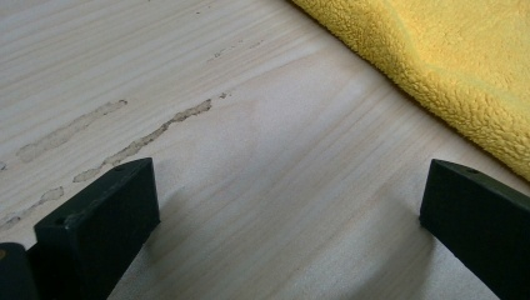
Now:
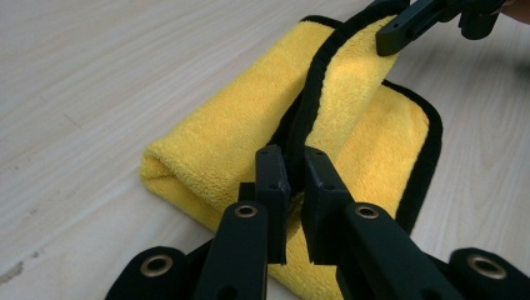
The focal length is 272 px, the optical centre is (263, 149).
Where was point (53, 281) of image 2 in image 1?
[243, 126]
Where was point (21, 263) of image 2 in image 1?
[210, 100]
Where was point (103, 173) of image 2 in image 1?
[288, 29]
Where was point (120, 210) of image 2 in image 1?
[312, 69]
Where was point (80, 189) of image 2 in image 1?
[265, 41]
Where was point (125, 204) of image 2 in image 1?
[318, 64]
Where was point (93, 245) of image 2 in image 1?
[284, 98]
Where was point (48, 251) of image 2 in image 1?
[235, 95]
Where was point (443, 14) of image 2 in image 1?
moved
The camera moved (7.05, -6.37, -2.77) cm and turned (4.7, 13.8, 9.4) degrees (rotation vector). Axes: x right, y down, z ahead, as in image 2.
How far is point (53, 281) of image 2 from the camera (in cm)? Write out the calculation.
In image 1: (243, 126)
Lens distortion: small
Corrected for the turn = (243, 126) rotated by (-4.7, -13.8, -9.4) degrees = (173, 157)
Disparity in y = 157 - 281 = -124 px
Pixels from centre = 157 - 149 = 8 px
Depth = (focal length * move down - pixels from centre * move ahead) / disparity = (272 * (-6.37) - 8 * (-2.77)) / (-124) = (-1732.64 - (-22.16)) / (-124) = -1710.48 / (-124) = 13.8 cm
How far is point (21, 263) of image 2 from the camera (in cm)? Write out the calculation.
In image 1: (210, 100)
Lens distortion: small
Corrected for the turn = (210, 100) rotated by (-4.7, -13.8, -9.4) degrees = (132, 135)
Disparity in y = 135 - 263 = -128 px
Pixels from centre = 135 - 149 = -14 px
Depth = (focal length * move down - pixels from centre * move ahead) / disparity = (272 * (-6.37) - (-14) * (-2.77)) / (-128) = (-1732.64 - 38.78) / (-128) = -1771.42 / (-128) = 13.8 cm
